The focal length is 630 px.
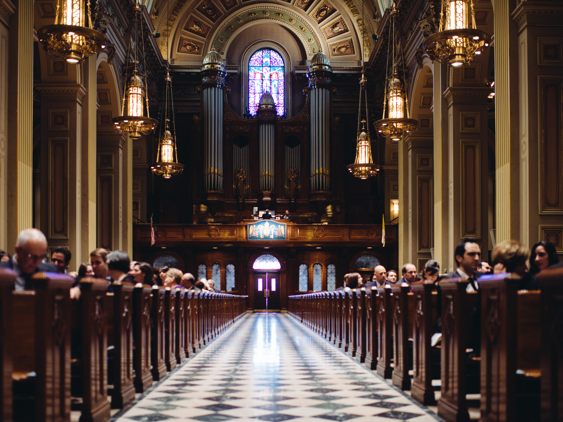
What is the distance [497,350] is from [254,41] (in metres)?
24.9

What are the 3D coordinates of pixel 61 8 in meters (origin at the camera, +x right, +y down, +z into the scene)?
(-2.99, -2.76, 8.59)

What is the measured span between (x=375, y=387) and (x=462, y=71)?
355 inches

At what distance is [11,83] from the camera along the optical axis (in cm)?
953

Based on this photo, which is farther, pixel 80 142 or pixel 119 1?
pixel 119 1

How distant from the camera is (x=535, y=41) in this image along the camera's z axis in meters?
9.29

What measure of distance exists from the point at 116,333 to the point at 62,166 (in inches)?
357

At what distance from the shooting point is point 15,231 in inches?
367

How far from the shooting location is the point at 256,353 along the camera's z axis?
372 inches

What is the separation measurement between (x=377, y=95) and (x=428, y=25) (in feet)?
30.4

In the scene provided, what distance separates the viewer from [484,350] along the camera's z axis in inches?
158

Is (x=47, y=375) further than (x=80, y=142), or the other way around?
(x=80, y=142)

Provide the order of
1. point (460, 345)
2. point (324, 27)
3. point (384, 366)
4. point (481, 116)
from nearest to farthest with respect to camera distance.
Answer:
point (460, 345) → point (384, 366) → point (481, 116) → point (324, 27)

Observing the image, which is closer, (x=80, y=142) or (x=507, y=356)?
(x=507, y=356)

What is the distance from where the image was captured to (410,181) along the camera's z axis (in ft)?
58.9

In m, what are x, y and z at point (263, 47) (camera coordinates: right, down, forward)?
(-0.77, -7.05, 27.24)

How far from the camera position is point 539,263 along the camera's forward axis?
567cm

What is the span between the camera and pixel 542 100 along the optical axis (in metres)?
9.23

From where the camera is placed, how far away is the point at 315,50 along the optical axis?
26907mm

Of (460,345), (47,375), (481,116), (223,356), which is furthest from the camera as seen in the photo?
(481,116)

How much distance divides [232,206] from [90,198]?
38.2 feet

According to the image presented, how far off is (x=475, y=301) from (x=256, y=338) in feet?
27.1

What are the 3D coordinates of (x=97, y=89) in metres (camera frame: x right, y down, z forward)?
(-5.07, -3.34, 17.39)
